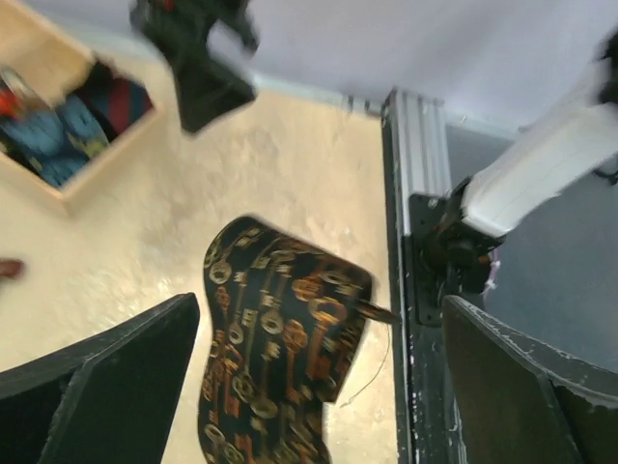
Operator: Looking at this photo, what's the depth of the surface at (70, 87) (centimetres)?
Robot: Maybe 45.2 cm.
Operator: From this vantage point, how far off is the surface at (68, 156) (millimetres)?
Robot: About 438 mm from the camera.
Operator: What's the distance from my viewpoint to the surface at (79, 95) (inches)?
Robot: 17.7 in or so.
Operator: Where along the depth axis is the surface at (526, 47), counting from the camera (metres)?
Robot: Looks like 0.583 m.
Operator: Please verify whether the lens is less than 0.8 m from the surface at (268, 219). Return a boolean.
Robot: True
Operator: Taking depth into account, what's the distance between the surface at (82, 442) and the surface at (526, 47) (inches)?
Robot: I'd say 27.2 in.
